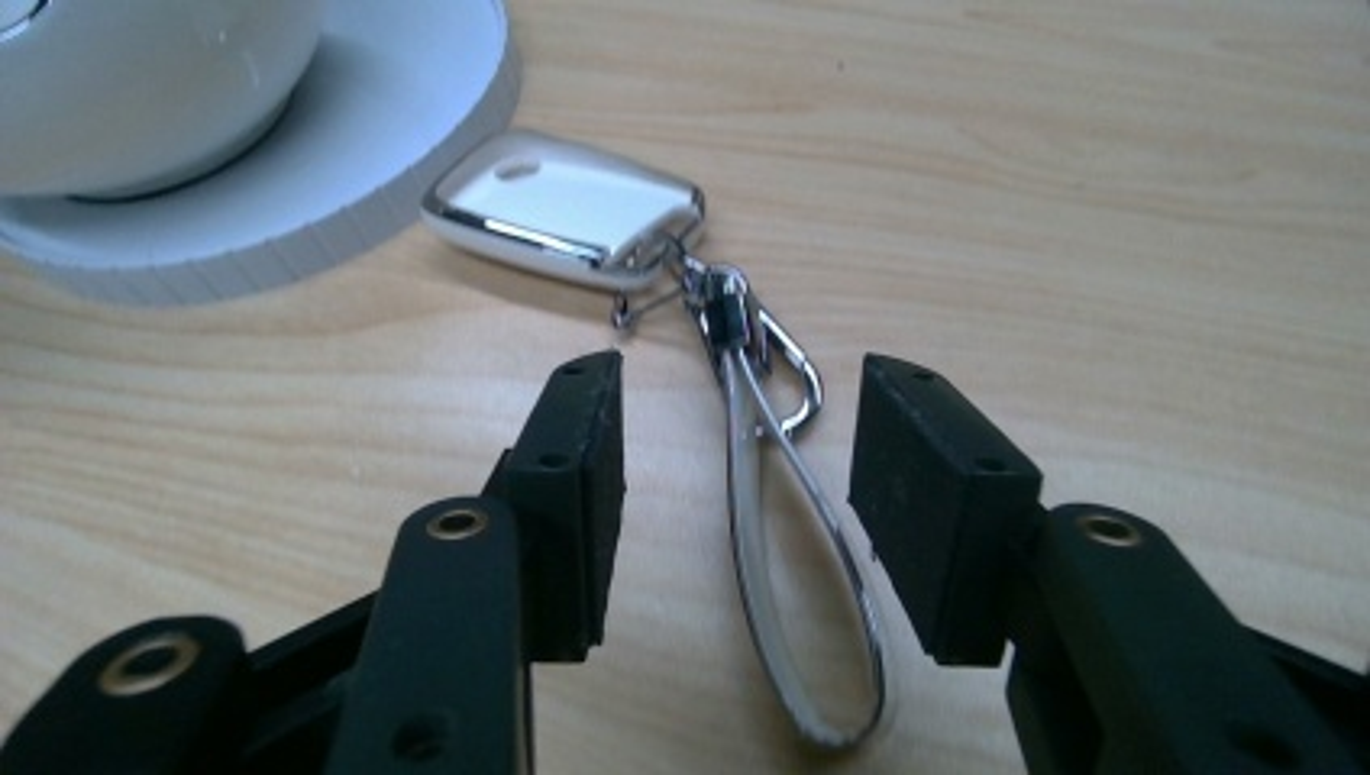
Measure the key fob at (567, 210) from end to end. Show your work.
Actual size ≈ 6.7 cm
Endpoints: (449, 174), (690, 248)
Size in pixels = √((690 − 449)² + (248 − 174)²) = 252 px
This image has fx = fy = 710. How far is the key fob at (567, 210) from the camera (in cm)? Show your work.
Distance = focal length × actual size / size in pixels = 710 × 6.7 / 252 = 18.9 cm
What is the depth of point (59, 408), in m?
0.173
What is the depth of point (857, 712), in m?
0.124
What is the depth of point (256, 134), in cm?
19.7
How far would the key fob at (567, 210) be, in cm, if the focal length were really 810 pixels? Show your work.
Distance = focal length × actual size / size in pixels = 810 × 6.7 / 252 = 21.5 cm
